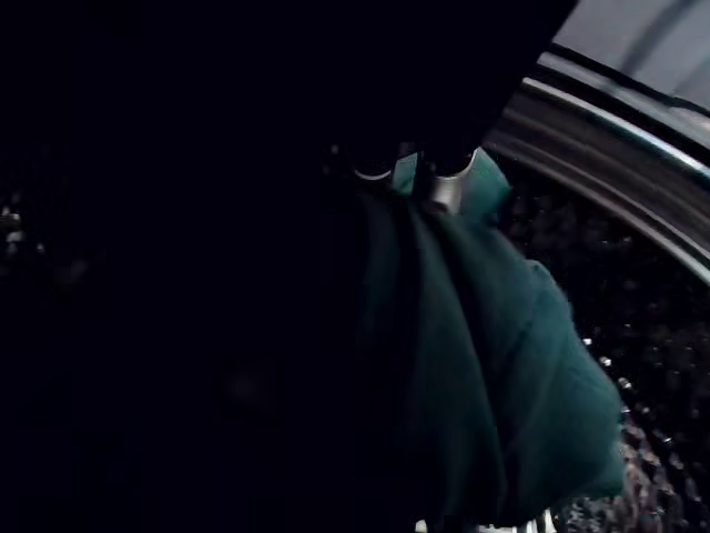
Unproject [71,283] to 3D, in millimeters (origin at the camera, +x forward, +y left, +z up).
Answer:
(55, 45, -1)

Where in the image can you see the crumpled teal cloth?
(489, 365)

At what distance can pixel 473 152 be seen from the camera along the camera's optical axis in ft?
0.296

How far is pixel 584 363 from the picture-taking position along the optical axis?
2.76 inches

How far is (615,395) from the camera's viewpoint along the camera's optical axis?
0.086 m

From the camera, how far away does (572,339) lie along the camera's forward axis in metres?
0.075

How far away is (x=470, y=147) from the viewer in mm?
85

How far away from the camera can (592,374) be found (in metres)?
0.069

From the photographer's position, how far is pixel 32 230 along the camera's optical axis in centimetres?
8.4

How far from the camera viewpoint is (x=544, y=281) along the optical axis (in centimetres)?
8.1

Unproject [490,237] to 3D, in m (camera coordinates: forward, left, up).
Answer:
(0.069, -0.030, 0.009)
